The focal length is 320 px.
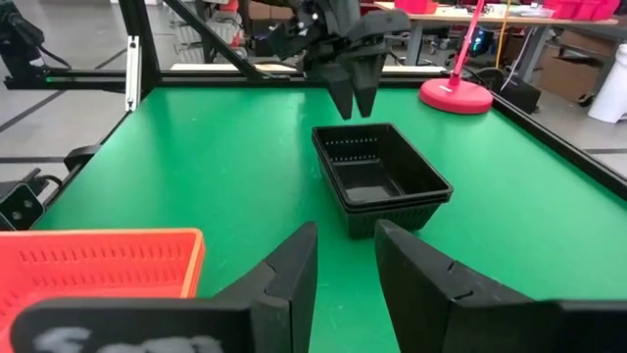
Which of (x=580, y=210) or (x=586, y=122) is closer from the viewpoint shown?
(x=580, y=210)

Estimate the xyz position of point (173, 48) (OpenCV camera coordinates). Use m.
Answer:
(-1.226, -1.141, 2.782)

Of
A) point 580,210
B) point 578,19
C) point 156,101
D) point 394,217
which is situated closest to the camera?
point 394,217

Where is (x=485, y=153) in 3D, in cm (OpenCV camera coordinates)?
(27.3, -4.0, 50.3)

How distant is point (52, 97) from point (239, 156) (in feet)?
10.098

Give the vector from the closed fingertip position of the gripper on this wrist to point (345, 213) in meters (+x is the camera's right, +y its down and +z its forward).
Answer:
(0.020, 0.015, 0.195)

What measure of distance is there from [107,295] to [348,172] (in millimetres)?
294

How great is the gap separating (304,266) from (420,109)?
2.043ft

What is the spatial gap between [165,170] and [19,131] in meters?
2.525

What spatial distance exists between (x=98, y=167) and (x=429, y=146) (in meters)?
0.483

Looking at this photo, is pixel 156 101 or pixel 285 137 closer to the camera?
pixel 285 137

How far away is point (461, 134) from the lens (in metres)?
0.550

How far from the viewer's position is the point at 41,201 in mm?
384

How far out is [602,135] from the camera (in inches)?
93.50

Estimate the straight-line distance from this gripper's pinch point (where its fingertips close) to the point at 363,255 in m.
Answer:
0.226

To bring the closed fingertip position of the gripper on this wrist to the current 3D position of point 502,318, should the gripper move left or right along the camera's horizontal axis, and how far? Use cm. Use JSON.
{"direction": "right", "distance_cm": 1.6}

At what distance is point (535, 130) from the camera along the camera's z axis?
55.9 centimetres

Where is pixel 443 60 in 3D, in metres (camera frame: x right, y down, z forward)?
(1.443, -1.311, 3.518)

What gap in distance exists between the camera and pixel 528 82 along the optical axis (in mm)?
2838

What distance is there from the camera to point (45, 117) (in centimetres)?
234.5

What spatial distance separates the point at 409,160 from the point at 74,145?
92.75 inches

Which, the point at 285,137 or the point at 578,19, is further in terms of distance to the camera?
the point at 578,19

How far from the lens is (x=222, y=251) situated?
0.318 m

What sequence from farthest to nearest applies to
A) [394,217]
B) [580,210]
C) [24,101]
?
1. [24,101]
2. [580,210]
3. [394,217]

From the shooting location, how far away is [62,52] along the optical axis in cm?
297.8

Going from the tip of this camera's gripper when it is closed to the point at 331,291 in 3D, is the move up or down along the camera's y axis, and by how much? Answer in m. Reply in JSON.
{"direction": "down", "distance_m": 0.084}

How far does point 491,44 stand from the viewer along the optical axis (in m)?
3.314
